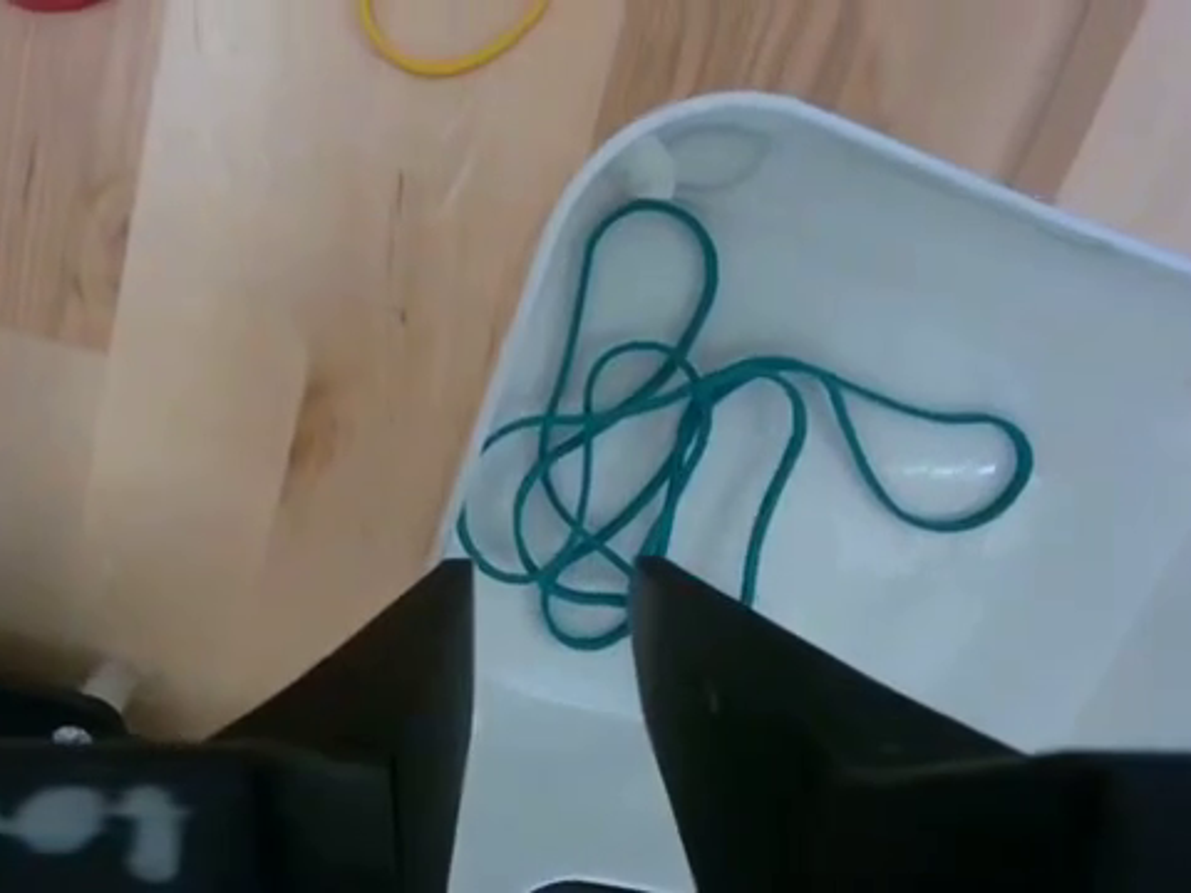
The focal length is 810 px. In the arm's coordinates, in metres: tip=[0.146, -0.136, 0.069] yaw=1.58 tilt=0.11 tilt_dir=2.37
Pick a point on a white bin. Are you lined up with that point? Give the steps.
White bin: at (1070, 623)
Going straight down, the gripper lands at: (501, 447)
Gap right in the picture ≈ 0.149 m
Gap up in the picture ≈ -0.048 m
Picture right, in the arm's axes = (cos(yaw), sin(yaw)) = (cos(1.58), sin(1.58)) = (-0.009, 1.000)
Picture up, in the arm's axes = (-sin(yaw), cos(yaw)) = (-1.000, -0.009)
Move = gap right × picture right + gap up × picture up = 0.149 × (-0.009, 1.000) + (-0.048) × (-1.000, -0.009) = (0.047, 0.149) m
New position = tip + move = (0.146, -0.136) + (0.047, 0.149) = (0.193, 0.013) m
Distance to move = √(0.047² + 0.149²) = 0.156 m
Lined up (within 0.02 m)? 0.156 ≥ 0.02, so no
